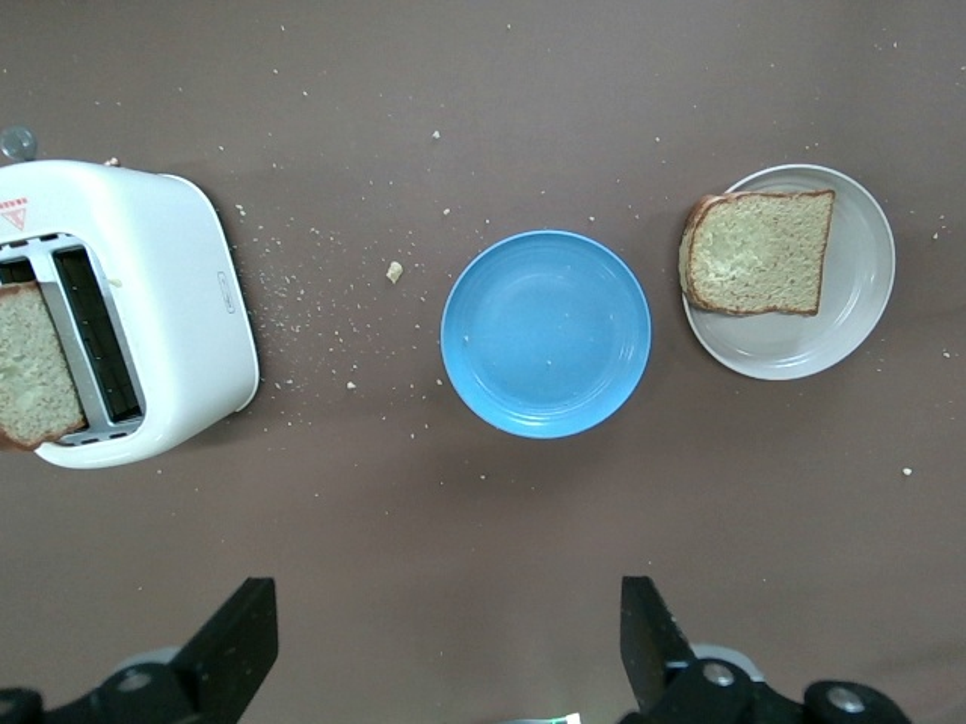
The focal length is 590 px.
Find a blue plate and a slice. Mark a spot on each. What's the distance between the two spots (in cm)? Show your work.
Blue plate: pixel (545, 338), depth ≈ 56.8 cm
Slice: pixel (752, 245), depth ≈ 51.9 cm
Gap in the image plane ≈ 19.8 cm
Depth gap = 56.8 - 51.9 = 4.9 cm
Distance = sqrt(gap in the image plane^2 + depth gap^2) = sqrt(19.8^2 + 4.9^2) = 20.4 cm
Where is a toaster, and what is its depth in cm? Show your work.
Position in the image: (123, 248)
Opposite edges: (95, 164), (157, 453)
Span in the image = sqrt((157 - 95)^2 + (453 - 164)^2) = 296 px
Real span ≈ 21.1 cm
Depth = focal length * real span / span in the image = 590 * 21.1 / 296 = 42.1 cm
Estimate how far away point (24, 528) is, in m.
0.618
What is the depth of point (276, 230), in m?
0.552
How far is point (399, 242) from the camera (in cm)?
55.5
